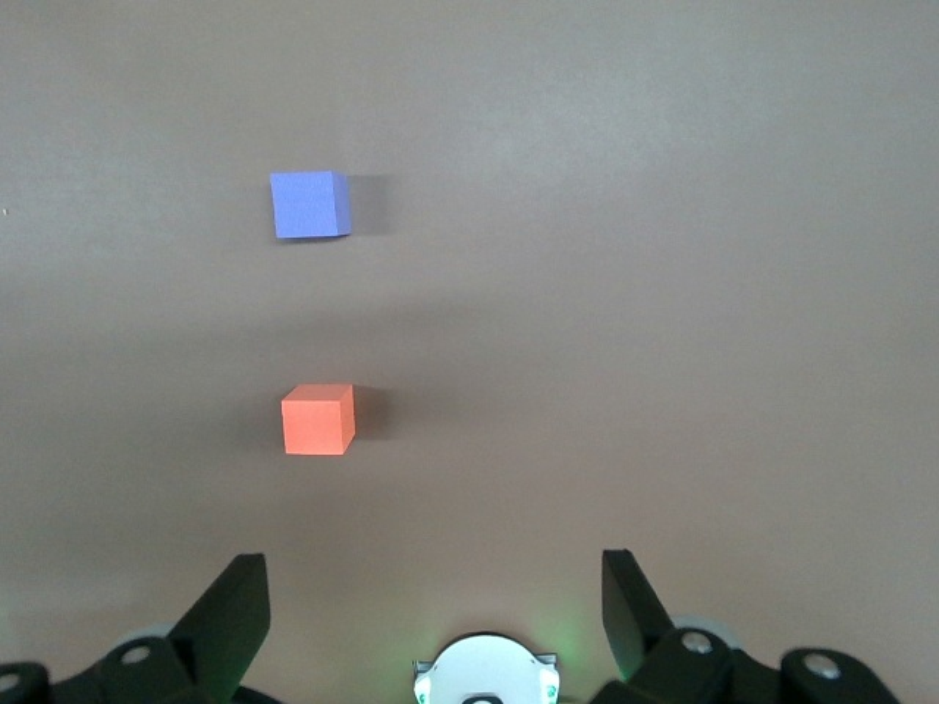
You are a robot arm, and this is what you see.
To get the purple block at pixel x=308, y=206 onto the orange block at pixel x=319, y=420, is the required image direction down or up? Down.
Is the purple block at pixel x=308, y=206 less than 11 centimeters in width? Yes or no? Yes.
Does the orange block at pixel x=319, y=420 come in narrower than 11 centimeters? Yes or no? Yes.
